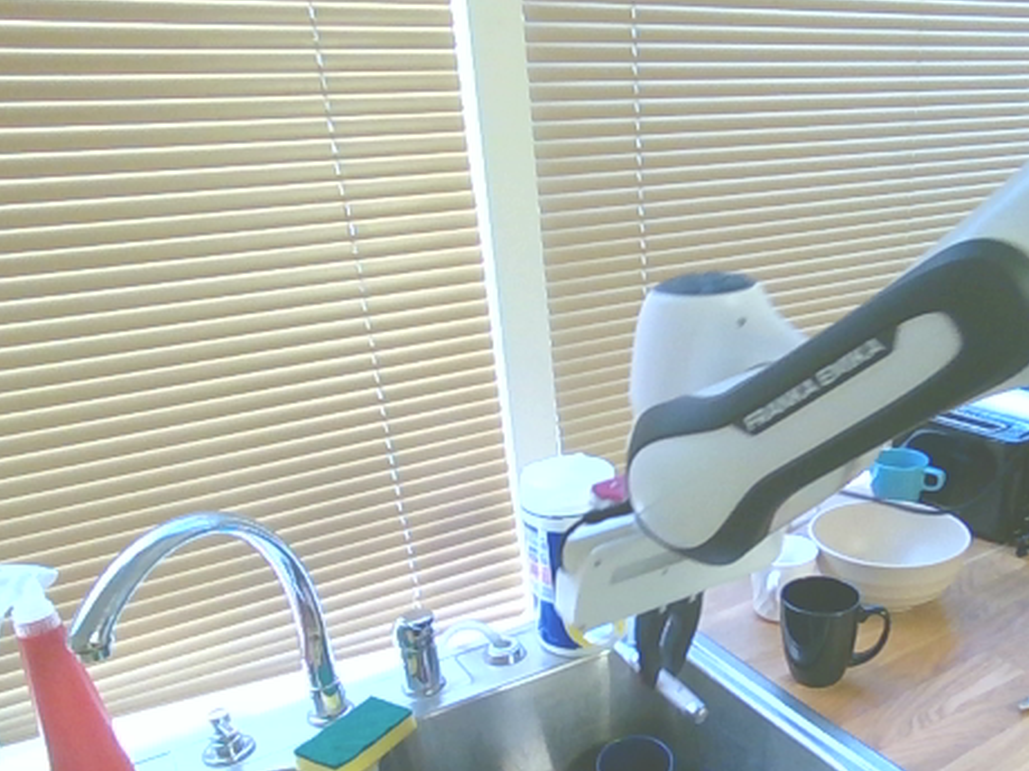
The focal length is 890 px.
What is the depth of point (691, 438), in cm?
49.2
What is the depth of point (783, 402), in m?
0.453
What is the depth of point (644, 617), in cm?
73.1
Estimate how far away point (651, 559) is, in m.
0.681
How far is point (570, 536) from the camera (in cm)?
64.4
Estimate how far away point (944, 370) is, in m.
0.403
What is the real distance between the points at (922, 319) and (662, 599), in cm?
35.7
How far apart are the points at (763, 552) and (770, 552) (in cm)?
0.7
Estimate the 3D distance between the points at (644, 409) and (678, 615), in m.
0.202
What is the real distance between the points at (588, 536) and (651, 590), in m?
0.077
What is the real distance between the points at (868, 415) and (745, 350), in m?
0.160
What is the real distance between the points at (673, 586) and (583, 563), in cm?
9.4
